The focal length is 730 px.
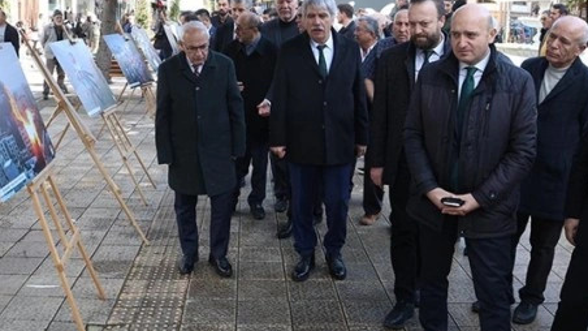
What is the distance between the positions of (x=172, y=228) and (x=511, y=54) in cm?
2291

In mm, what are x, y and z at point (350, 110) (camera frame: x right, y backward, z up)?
(373, -4905, 368)

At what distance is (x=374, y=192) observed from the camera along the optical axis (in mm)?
6654

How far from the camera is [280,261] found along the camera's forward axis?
547cm

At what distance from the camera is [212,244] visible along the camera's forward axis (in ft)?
16.9

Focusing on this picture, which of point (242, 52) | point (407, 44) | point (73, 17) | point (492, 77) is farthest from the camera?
point (73, 17)

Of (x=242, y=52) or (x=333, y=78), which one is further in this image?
(x=242, y=52)

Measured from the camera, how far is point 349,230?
6.43 metres

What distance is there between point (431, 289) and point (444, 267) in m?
0.15

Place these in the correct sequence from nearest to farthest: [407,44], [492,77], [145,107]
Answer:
[492,77], [407,44], [145,107]

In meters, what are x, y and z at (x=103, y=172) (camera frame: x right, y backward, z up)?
(-1.45, -5.51, -0.05)

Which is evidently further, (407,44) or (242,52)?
(242,52)

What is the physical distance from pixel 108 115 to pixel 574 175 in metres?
4.87

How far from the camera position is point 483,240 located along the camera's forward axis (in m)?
3.40

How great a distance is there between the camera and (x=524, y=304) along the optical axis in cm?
459

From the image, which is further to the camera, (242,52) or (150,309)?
(242,52)

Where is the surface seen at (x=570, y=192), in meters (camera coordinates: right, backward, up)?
(1.25, -3.42, -0.12)

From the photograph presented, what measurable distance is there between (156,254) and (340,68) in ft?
6.55

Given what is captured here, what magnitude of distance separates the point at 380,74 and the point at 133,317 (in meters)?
2.07

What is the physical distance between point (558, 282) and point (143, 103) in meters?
11.5

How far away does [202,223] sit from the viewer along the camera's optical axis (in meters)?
6.46

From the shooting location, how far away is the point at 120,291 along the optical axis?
187 inches

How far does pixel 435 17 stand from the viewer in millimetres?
4288
